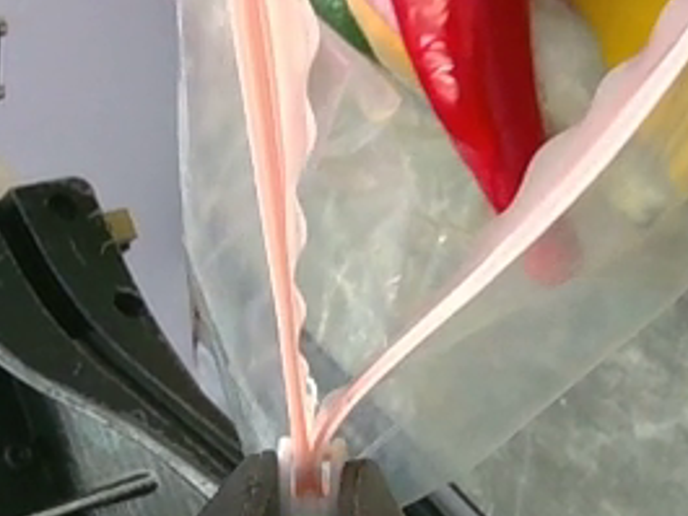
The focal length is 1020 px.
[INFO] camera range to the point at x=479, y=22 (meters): 0.16
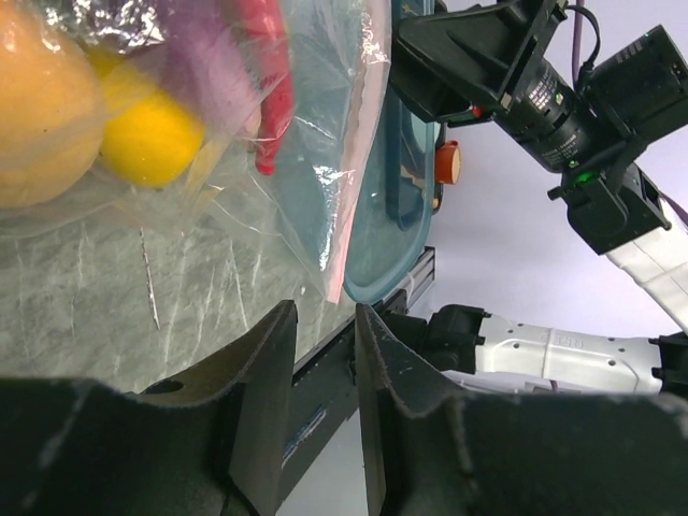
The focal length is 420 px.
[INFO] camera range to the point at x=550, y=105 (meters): 0.31
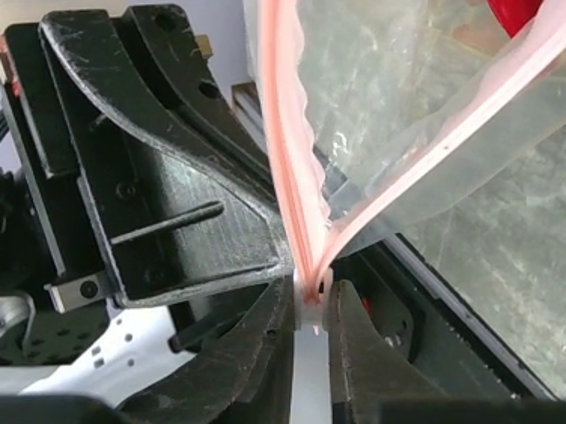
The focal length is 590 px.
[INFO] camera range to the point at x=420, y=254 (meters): 0.40
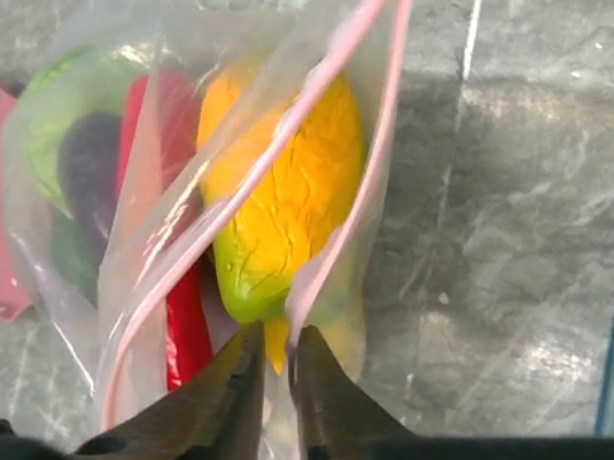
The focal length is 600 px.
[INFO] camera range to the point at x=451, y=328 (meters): 0.27
